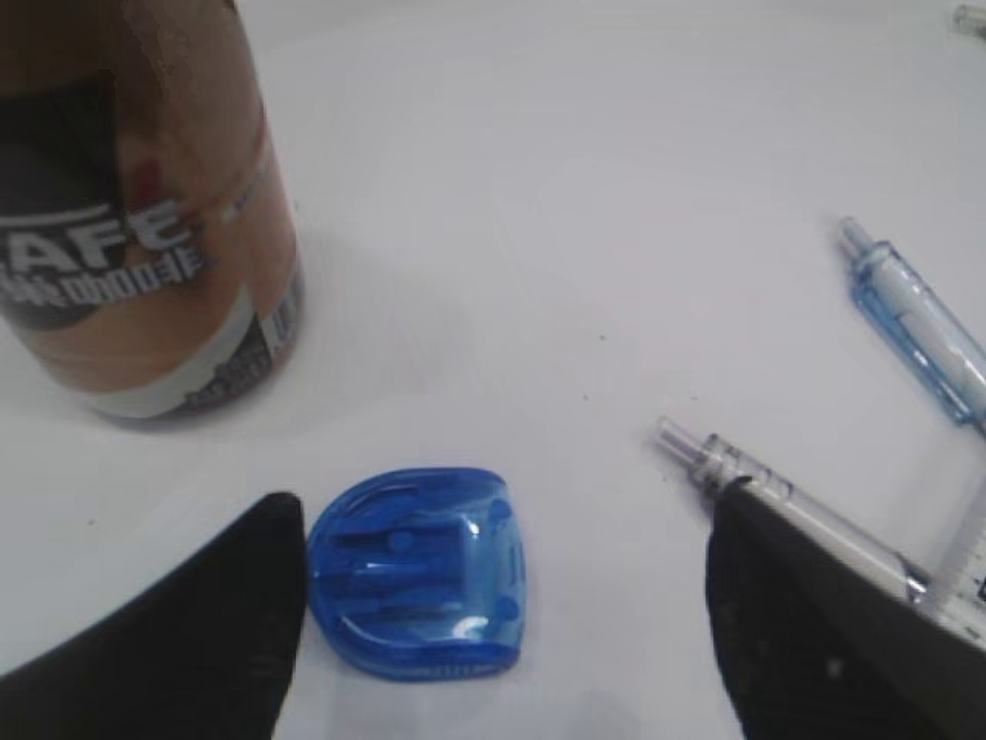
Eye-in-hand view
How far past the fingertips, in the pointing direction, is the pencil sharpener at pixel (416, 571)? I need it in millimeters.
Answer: Roughly 13 millimeters
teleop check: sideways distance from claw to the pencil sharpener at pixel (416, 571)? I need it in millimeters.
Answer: 16 millimeters to the left
